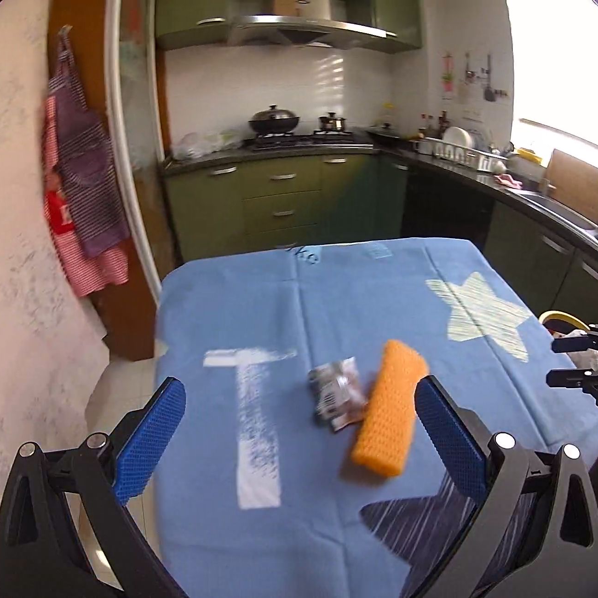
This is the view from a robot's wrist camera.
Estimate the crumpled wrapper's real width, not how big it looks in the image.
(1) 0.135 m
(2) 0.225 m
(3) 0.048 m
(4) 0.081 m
3

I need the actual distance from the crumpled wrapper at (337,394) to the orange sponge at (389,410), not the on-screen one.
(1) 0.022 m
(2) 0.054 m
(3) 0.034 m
2

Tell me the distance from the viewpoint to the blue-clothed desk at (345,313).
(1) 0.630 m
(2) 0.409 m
2

